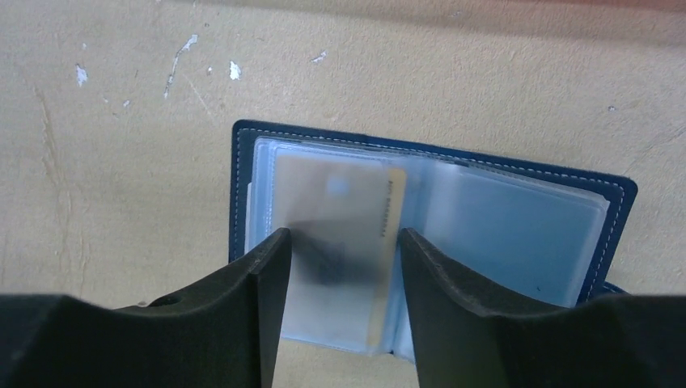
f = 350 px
**Question:** Distance between point (x=97, y=265) and the sleeved card at (x=340, y=198) please
In centimetres, please. Format: JSON
**Answer:** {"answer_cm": 13.6}

**Question:** How long would a straight line from point (x=60, y=226) to point (x=604, y=217) be? In centimetres, please. Format: JSON
**Answer:** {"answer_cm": 25.4}

**Question:** I'm trying to tell which is farther from the camera, point (x=60, y=226) or the sleeved card at (x=340, y=198). Format: JSON
**Answer:** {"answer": "point (x=60, y=226)"}

**Question:** I'd like to know the distance between point (x=555, y=125) and point (x=102, y=143). In centimetres, please. Format: JSON
**Answer:** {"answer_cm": 19.9}

**Question:** Estimate the distance between the camera and point (x=604, y=217). In centimetres, please. Format: JSON
**Answer:** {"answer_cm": 14.1}

